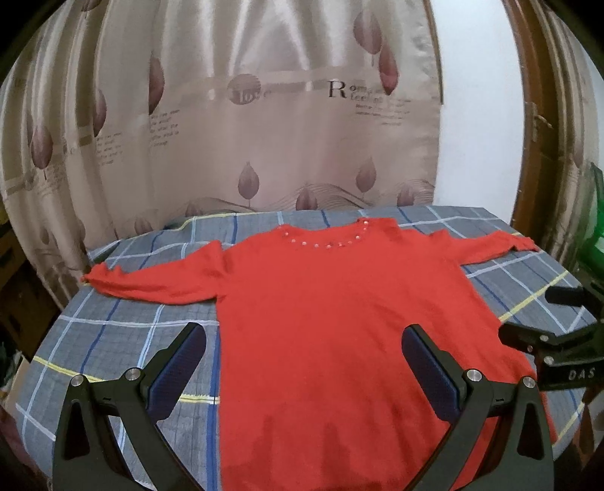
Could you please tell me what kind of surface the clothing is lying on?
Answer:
It is lying on a surface covered with blue-grey plaid fabric.
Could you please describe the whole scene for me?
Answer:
A red long-sleeved garment with small shiny studs around its neckline is spread out on a surface covered with blue-grey plaid fabric. Behind it hangs a beige curtain decorated with dark reddish leaf shapes and some lettering, next to a white wall and a brown wooden frame. Black gripper jaws with dark pads reach in from the bottom of the view, and part of another black device shows at the right edge.
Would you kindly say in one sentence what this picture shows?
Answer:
The picture shows a red long-sleeved top laid out flat on a plaid-covered surface in front of a patterned curtain, with black gripper jaws in the foreground.
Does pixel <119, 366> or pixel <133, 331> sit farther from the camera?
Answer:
pixel <133, 331>
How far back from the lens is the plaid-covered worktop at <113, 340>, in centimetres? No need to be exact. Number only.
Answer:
23
